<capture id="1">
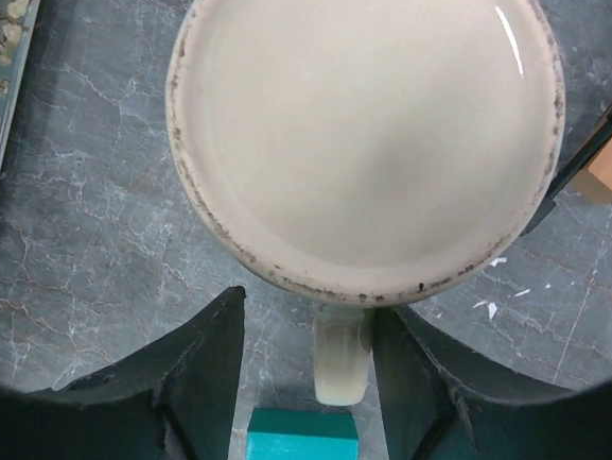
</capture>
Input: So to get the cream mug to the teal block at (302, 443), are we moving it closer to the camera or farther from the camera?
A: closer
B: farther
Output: B
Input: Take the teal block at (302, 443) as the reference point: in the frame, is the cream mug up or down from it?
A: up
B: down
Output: A
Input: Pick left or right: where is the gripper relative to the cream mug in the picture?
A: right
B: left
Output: B
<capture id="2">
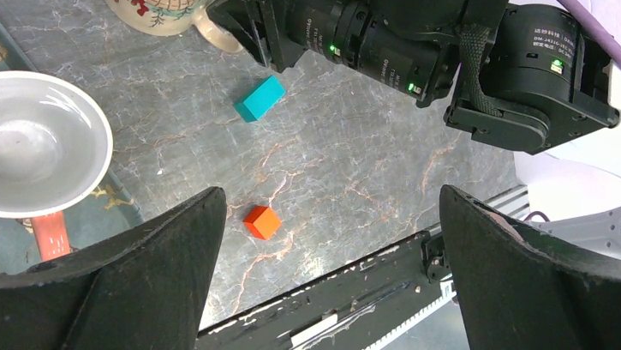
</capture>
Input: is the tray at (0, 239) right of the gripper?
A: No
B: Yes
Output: A
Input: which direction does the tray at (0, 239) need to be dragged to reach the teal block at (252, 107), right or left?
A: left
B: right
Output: B
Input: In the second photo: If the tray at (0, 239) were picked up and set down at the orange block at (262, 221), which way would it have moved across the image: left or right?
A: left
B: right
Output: B
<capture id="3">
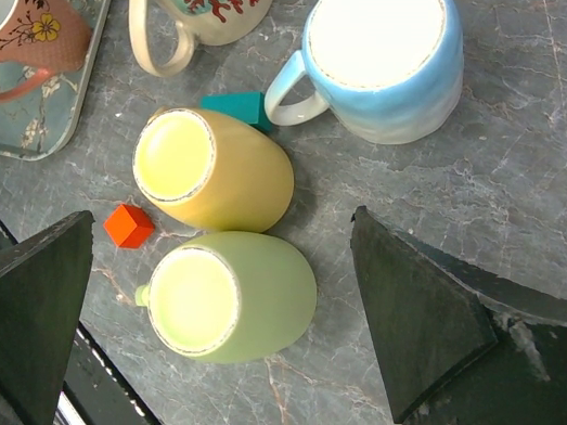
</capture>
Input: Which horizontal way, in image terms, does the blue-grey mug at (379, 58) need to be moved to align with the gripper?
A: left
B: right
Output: A
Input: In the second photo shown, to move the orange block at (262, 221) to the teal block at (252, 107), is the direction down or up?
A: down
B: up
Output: B
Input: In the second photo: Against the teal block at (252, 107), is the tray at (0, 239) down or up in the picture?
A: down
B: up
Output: A
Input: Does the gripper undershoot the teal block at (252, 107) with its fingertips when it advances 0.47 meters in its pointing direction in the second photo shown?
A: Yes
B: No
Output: B
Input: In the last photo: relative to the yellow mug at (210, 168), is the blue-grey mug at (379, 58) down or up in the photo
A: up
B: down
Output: A
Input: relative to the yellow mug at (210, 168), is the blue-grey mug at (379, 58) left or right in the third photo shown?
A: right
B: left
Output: A
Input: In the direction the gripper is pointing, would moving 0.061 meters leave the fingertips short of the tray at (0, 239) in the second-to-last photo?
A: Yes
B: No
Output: B
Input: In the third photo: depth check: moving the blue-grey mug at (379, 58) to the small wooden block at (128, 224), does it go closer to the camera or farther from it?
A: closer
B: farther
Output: B
